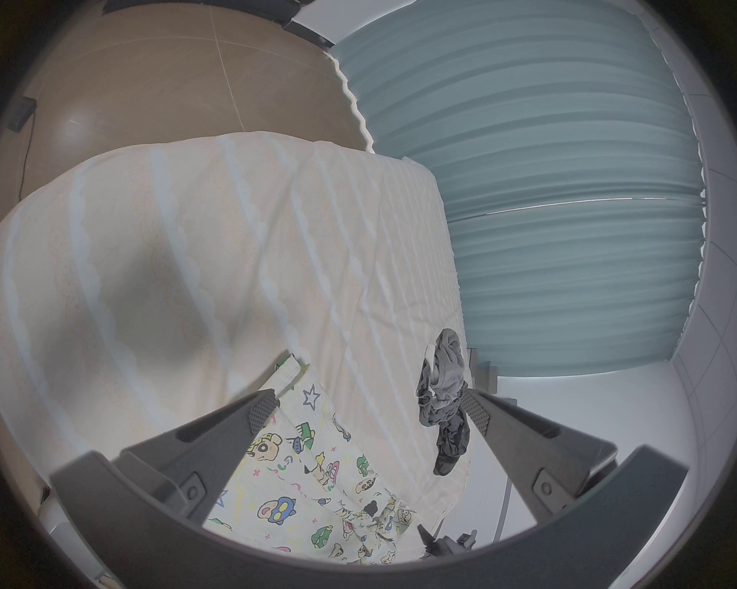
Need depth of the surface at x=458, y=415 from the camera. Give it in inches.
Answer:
Its depth is about 27.1 in.
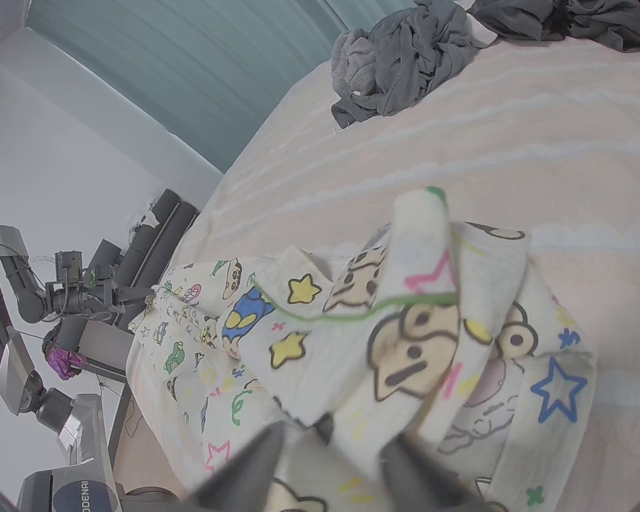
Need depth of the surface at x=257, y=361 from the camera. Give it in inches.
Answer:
Its depth is about 4.9 in.
